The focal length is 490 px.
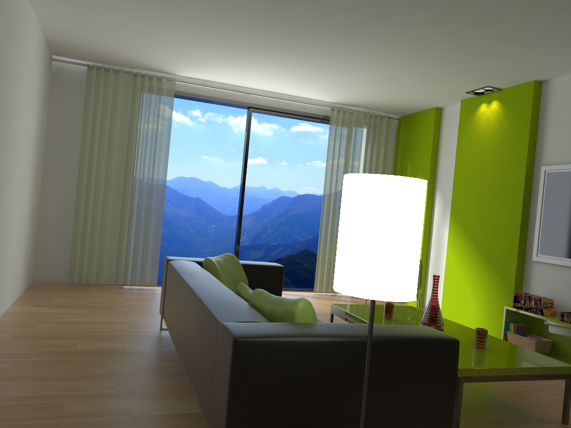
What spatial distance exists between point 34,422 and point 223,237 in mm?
10458

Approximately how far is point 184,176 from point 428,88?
314 inches

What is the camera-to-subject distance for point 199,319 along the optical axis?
8.08ft

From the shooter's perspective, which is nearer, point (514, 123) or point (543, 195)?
point (543, 195)

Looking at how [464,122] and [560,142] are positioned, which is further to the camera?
[464,122]

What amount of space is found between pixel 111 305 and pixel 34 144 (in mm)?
1806

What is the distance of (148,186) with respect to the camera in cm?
606

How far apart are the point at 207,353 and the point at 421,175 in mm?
5030

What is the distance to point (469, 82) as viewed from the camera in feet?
17.1

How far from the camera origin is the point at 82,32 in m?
4.76

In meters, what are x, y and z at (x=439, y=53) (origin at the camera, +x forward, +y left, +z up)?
(4.42, -1.38, 1.44)

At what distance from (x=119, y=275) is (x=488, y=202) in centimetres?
434

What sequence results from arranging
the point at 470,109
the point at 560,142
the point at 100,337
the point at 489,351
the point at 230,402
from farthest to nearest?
the point at 470,109, the point at 560,142, the point at 100,337, the point at 489,351, the point at 230,402

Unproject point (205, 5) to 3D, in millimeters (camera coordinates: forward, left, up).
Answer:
(3856, 624, 1624)

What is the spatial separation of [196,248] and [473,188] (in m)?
8.31

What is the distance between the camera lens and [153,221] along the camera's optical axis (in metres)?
6.06

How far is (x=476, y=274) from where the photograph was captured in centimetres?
548

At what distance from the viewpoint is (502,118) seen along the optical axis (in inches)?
209

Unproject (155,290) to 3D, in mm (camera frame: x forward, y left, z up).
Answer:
(5948, 1566, -922)

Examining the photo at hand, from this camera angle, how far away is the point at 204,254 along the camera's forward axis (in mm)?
12657

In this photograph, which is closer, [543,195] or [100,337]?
[100,337]

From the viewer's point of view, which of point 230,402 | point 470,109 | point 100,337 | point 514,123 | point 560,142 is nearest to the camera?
point 230,402

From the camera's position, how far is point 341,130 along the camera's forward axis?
271 inches
